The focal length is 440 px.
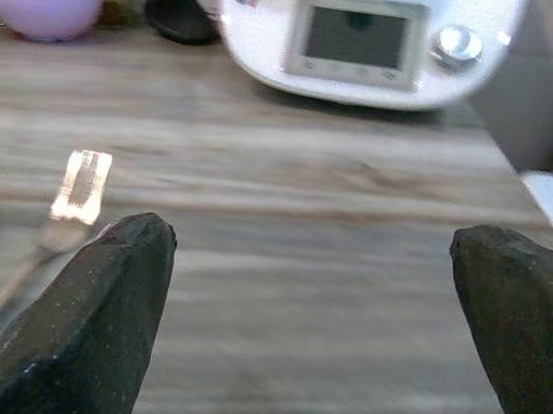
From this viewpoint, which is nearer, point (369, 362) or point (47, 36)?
point (369, 362)

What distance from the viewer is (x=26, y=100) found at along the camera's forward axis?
0.386 meters

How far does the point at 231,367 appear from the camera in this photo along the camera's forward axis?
6.84 inches

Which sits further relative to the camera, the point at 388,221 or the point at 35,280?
the point at 388,221

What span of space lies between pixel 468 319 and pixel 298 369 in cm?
9.6

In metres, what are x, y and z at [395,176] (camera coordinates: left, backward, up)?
(-0.087, -0.325, 0.023)

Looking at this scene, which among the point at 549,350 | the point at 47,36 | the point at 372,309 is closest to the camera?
the point at 549,350

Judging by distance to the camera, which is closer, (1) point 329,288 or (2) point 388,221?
(1) point 329,288

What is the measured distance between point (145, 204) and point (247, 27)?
237mm

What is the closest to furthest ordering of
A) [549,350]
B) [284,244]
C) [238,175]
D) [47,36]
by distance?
1. [549,350]
2. [284,244]
3. [238,175]
4. [47,36]

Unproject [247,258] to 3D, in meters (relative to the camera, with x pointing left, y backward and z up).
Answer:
(0.015, -0.231, -0.027)

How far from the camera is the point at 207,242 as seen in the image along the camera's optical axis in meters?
0.239

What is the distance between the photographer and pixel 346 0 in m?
0.414

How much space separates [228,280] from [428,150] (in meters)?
0.230

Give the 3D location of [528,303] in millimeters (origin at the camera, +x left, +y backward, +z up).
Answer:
(-42, -74, -16)

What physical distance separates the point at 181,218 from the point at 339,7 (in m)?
0.275

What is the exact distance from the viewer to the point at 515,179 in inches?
13.30

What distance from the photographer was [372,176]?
1.056 feet

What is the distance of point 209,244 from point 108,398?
17.0cm

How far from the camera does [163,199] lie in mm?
270

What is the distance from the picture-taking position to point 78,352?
6.0 cm

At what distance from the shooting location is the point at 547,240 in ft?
0.894

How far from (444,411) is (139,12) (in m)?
0.670
